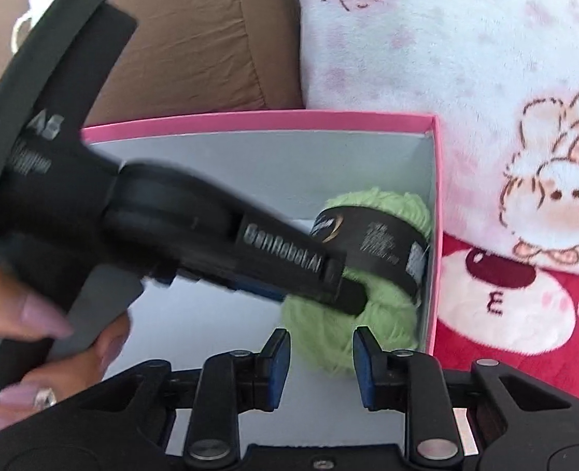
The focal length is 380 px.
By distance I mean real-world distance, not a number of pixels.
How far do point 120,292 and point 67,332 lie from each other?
0.031m

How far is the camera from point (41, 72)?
0.286 ft

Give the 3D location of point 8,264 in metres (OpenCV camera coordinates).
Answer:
(-0.091, 0.008, 0.100)

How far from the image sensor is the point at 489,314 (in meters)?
0.230

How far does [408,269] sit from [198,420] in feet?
0.516

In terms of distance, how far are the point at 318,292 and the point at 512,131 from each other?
154 mm

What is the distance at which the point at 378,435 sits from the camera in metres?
0.200

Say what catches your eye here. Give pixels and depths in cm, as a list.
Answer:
- brown cushion (181, 6): 22.0 cm
- yarn ball (378, 265): 19.5 cm

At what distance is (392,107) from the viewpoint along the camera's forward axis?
0.224m

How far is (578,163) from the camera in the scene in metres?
0.183

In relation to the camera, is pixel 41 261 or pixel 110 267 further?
pixel 110 267

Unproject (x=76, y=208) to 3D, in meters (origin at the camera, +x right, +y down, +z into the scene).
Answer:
(-0.060, -0.008, 0.097)

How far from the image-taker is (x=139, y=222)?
0.099 meters

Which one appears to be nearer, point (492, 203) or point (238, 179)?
point (492, 203)

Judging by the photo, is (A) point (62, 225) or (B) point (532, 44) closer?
(A) point (62, 225)

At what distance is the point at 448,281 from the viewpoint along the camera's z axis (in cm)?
25.3

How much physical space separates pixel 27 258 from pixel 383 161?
0.205 m

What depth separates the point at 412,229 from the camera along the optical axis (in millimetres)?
213
